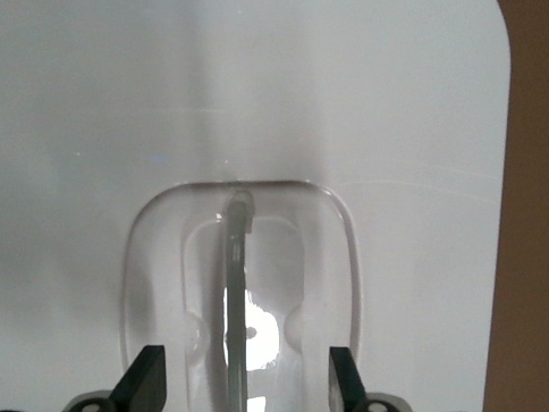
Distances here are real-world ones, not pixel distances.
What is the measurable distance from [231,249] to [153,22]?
0.289 feet

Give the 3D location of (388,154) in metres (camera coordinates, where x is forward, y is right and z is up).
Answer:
(0.179, 0.046, 0.021)

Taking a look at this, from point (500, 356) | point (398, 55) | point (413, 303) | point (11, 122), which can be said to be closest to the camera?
point (11, 122)

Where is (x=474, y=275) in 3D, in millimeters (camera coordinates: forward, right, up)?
(199, 91, -31)

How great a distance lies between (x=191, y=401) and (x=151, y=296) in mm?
50

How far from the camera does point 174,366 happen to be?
0.18 m

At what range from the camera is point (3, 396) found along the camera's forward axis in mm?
169

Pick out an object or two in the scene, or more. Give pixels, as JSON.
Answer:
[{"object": "clear handle", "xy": [235, 279]}]

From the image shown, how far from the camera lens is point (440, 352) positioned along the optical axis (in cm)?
20.2

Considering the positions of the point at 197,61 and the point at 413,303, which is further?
the point at 413,303

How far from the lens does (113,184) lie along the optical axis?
6.37 inches

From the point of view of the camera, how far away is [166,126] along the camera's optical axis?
161 mm

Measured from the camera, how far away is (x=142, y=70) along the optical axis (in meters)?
0.16

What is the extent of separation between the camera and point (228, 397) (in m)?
0.19

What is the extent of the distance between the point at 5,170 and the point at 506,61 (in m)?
0.20

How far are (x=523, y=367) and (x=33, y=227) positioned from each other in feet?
1.33

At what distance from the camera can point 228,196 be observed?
172 millimetres

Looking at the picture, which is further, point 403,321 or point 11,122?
point 403,321
